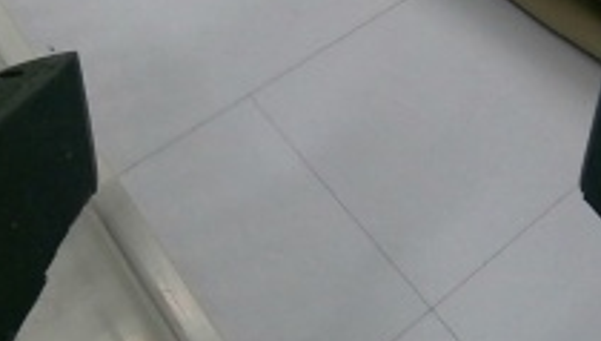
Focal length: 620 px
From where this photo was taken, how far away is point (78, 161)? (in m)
~0.095m
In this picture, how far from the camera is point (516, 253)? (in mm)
~190mm
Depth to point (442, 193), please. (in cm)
~19.8cm
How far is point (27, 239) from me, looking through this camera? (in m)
~0.082m
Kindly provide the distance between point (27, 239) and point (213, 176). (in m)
~0.116m
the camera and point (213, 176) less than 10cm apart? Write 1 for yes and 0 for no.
0
